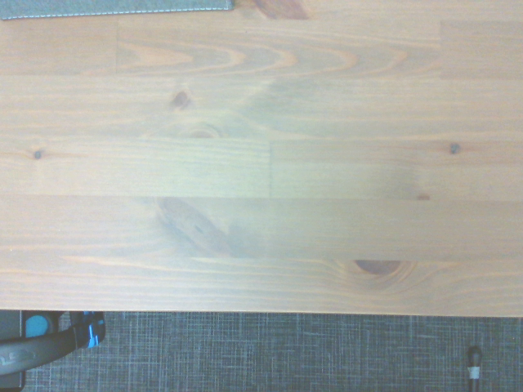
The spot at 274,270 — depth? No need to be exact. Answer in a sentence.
Seen from the camera, the spot at 274,270 lies at a depth of 37 cm.
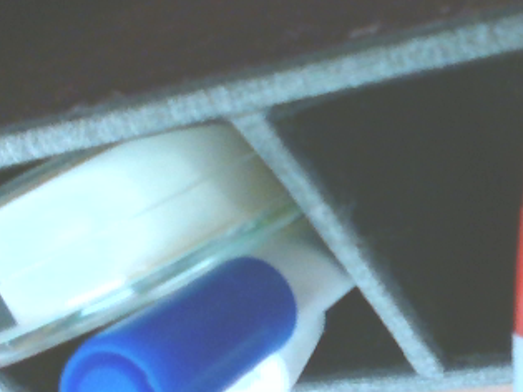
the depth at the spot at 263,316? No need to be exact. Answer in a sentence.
The camera sees the spot at 263,316 at a depth of 13 cm.
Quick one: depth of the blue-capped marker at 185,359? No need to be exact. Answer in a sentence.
The depth of the blue-capped marker at 185,359 is 12 cm.
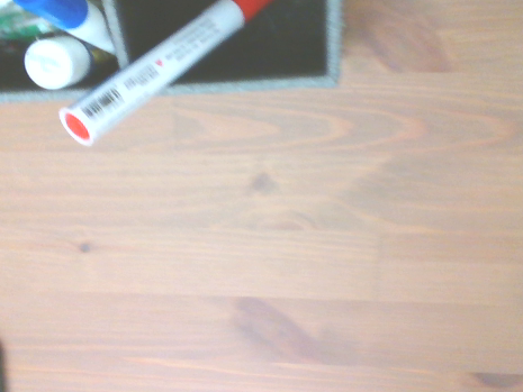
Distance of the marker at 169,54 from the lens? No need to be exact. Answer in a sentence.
The range from the camera to the marker at 169,54 is 25 cm.
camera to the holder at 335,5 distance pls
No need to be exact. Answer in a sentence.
The distance between the lens and the holder at 335,5 is 28 cm.
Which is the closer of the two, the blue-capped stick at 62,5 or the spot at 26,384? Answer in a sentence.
The nearer to the camera, of the blue-capped stick at 62,5 and the spot at 26,384, is the blue-capped stick at 62,5.
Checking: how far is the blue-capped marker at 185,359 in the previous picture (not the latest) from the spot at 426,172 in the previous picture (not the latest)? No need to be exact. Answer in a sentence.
Going straight from the blue-capped marker at 185,359 in the previous picture (not the latest) to the spot at 426,172 in the previous picture (not the latest) covers 8 cm.
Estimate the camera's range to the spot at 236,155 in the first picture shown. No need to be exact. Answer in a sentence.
The spot at 236,155 in the first picture shown is at a depth of 37 cm.
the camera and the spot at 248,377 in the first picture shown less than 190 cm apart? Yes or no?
yes
